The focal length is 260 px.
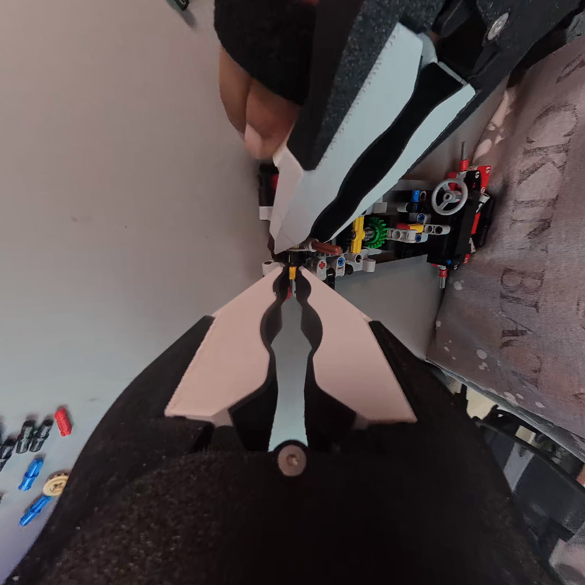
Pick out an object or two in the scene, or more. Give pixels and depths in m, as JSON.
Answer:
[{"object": "grey bench", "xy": [118, 187], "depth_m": 0.123}]

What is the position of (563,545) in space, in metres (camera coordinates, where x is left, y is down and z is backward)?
(-1.240, 1.160, -1.171)

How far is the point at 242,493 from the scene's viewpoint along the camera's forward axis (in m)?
0.046

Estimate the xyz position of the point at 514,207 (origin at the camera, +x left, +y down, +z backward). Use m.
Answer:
(-0.191, -0.073, -0.223)

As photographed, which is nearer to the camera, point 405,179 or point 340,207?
point 340,207

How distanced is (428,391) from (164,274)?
0.450 ft

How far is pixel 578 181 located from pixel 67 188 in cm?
32.2

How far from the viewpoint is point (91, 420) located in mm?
147

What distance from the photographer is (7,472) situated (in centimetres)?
13.3

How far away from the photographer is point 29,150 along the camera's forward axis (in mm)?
105

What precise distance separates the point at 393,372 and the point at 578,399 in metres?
0.229

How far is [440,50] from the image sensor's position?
0.095 m

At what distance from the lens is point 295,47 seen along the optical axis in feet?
0.233

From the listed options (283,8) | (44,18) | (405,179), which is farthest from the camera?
(405,179)

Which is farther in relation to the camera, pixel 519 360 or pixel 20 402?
pixel 519 360

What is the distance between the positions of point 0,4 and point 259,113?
0.099 metres

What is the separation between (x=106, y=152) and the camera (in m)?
0.117

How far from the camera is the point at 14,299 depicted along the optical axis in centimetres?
11.5
